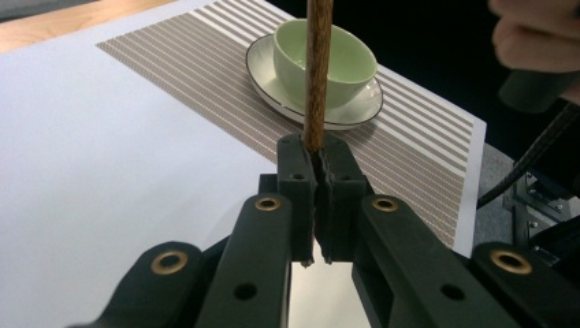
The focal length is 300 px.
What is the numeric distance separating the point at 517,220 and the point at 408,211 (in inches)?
67.71

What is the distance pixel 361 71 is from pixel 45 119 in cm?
32.6

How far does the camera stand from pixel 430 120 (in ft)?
1.415

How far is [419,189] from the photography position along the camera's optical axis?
33.8cm

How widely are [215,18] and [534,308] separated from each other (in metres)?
0.493

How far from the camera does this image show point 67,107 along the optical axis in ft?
0.909

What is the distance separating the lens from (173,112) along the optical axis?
12.15 inches

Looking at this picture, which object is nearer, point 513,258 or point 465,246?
point 513,258

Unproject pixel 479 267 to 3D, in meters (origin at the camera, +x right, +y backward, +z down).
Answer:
(0.038, -0.060, 0.021)

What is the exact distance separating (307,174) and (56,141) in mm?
264

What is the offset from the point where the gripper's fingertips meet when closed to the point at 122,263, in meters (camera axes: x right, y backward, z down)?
(-0.128, -0.097, 0.069)

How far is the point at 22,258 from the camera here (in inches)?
7.65

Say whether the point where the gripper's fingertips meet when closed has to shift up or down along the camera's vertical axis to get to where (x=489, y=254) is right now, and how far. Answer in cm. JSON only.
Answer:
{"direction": "down", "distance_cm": 1.7}

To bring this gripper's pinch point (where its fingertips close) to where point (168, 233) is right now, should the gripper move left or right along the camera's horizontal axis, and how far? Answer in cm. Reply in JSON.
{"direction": "left", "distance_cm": 10.4}

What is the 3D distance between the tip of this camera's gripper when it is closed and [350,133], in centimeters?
26.4

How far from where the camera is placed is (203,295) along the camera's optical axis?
0.199 ft

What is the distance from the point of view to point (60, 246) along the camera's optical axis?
205mm

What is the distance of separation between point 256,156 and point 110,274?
6.22 inches

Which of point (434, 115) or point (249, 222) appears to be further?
point (434, 115)

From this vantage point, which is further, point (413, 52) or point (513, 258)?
point (413, 52)

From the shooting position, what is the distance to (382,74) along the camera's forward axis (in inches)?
18.82

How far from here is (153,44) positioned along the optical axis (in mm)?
369

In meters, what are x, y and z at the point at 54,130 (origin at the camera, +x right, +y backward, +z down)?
(-0.207, -0.259, -0.029)

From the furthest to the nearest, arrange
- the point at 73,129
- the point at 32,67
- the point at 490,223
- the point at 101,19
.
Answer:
the point at 490,223 > the point at 101,19 > the point at 32,67 > the point at 73,129

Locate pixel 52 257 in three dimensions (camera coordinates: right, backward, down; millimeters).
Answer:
(-160, -199, 64)

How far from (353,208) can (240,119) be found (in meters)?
0.261

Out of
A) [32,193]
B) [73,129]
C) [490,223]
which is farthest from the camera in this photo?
[490,223]
